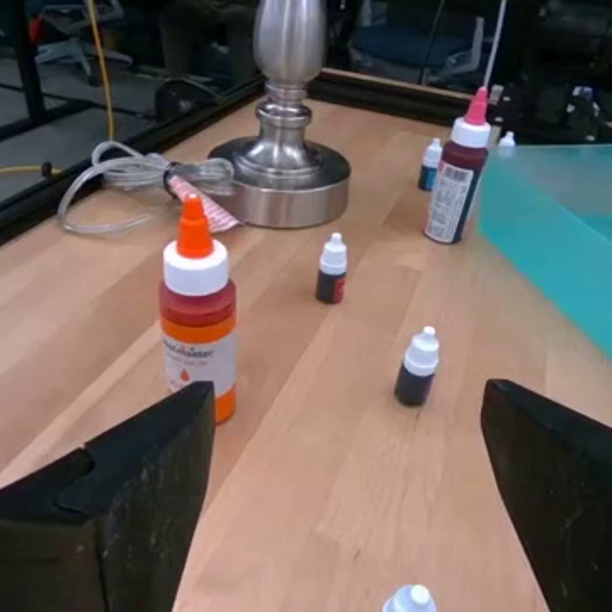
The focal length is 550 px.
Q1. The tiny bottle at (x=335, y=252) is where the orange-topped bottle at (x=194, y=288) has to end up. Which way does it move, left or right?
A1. Right.

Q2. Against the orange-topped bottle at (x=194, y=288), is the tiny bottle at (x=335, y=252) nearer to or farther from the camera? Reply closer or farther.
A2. Farther.

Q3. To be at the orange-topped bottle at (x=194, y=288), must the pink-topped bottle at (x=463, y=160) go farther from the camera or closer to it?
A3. Closer.

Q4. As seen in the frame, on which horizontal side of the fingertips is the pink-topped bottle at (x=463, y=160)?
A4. Right.

